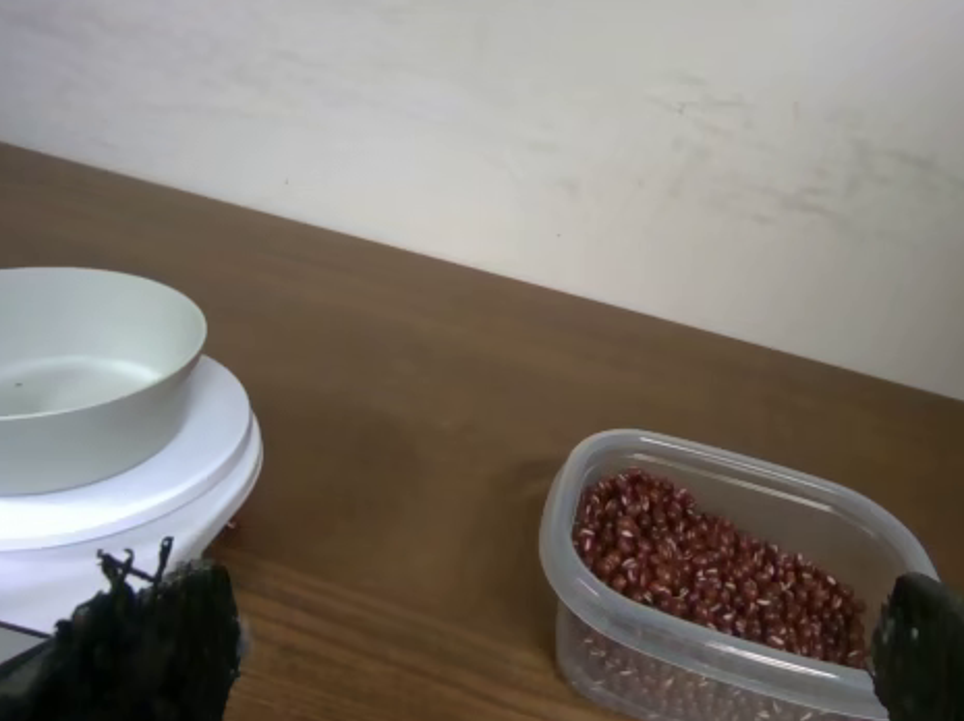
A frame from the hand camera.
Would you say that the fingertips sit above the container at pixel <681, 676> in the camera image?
Yes.
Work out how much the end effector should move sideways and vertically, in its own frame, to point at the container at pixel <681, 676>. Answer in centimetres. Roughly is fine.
4 cm to the right; 13 cm down.
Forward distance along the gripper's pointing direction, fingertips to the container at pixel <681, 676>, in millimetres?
Approximately 101 mm.
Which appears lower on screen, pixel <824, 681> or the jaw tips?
Pixel <824, 681>.
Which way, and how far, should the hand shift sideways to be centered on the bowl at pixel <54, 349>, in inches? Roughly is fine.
10 in to the left.
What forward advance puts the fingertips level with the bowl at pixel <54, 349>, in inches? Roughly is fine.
Approximately 8 in.
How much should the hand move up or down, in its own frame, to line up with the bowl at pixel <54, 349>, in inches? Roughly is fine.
2 in down.
